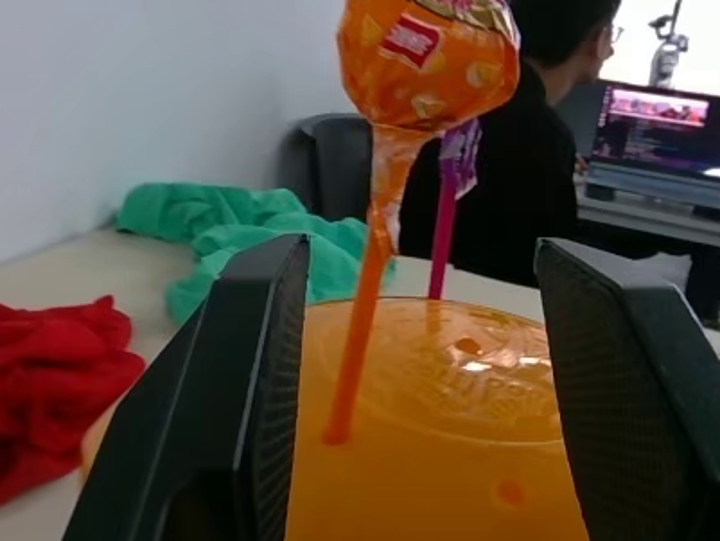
(1) How much distance lies between the spot at (641, 358) and the orange lollipop @ (426, 44), point to point in cm?
Solution: It comes to 6.0cm.
(2) At what distance from the camera does the orange lollipop @ (426, 44) appear in cm?
Solution: Close to 10.7cm.
(3) Find the distance between the spot at (641, 358) and the camera. I need it in cm.
Solution: Roughly 6.9cm.
(4) camera to the spot at (564, 310) distance pls
I need it in cm.
Solution: Close to 9.7cm.
